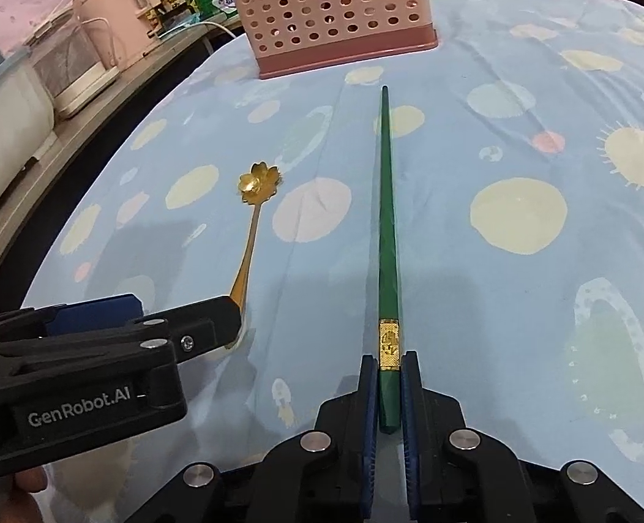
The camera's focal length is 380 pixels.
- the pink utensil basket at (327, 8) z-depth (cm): 29.3
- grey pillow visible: no
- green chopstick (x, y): (387, 228)
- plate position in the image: plate not found
